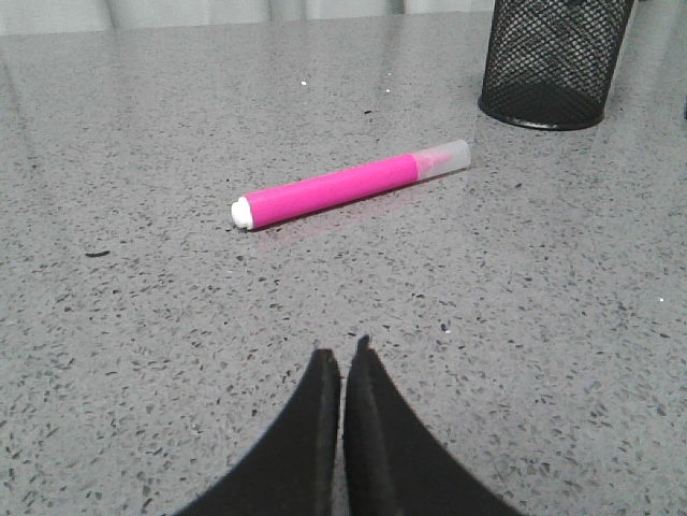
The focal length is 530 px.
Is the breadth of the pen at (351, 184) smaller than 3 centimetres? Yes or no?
Yes.
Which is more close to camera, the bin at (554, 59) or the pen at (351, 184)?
The pen.
